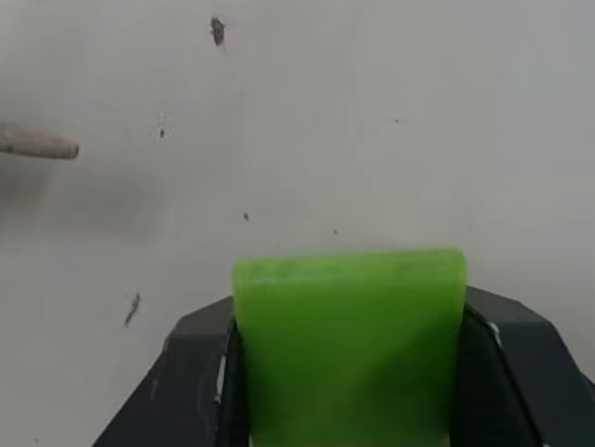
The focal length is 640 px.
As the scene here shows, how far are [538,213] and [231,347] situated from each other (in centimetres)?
6.0

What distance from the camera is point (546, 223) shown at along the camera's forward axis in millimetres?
108

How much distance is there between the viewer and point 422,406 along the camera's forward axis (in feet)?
0.284

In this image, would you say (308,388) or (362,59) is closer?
(308,388)

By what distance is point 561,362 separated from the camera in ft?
0.227

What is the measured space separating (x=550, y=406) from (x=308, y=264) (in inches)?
1.33

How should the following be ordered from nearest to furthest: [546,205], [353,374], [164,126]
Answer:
[353,374]
[546,205]
[164,126]

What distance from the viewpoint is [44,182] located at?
13.1 centimetres

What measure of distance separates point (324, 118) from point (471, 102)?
2.8cm

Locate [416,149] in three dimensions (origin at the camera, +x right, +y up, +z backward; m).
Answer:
(0.022, 0.013, -0.119)

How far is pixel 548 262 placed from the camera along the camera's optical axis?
0.105 metres

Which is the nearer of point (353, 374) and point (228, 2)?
point (353, 374)

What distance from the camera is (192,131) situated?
0.131 meters

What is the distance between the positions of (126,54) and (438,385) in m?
0.101

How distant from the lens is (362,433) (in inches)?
3.46

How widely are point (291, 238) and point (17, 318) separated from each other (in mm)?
54

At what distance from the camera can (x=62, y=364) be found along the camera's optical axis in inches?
4.46

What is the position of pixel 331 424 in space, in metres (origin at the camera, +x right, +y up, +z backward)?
(0.005, -0.028, -0.087)

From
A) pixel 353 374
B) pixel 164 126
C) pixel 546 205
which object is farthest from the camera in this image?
pixel 164 126

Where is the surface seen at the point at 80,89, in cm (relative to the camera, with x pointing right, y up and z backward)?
(-4.8, 2.9, -14.1)

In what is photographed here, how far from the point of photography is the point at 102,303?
11.7 cm

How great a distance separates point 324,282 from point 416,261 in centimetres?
1.3

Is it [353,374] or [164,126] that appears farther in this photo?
[164,126]
